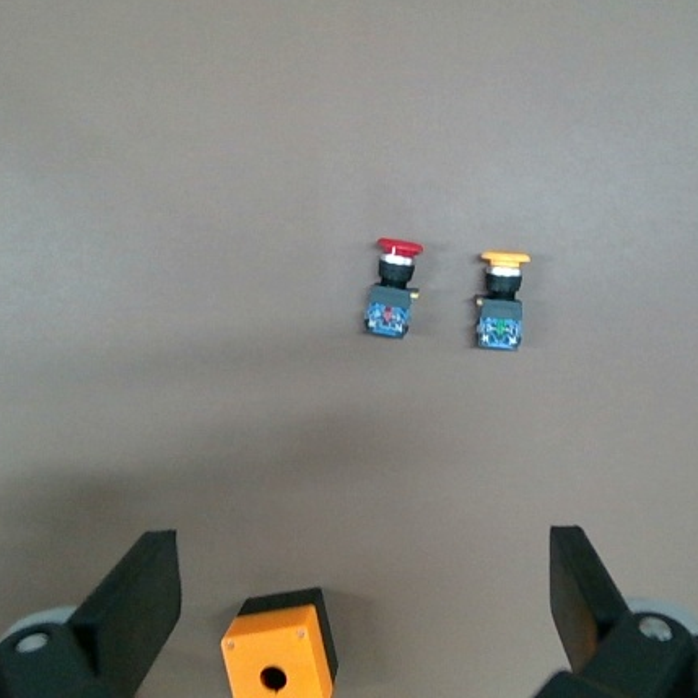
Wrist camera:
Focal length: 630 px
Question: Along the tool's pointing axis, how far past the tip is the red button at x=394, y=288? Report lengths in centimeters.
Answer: approx. 35.6 centimeters

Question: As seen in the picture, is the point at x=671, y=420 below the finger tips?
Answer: nope

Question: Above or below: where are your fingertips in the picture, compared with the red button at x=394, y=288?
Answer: below

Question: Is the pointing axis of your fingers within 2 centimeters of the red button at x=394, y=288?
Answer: nope

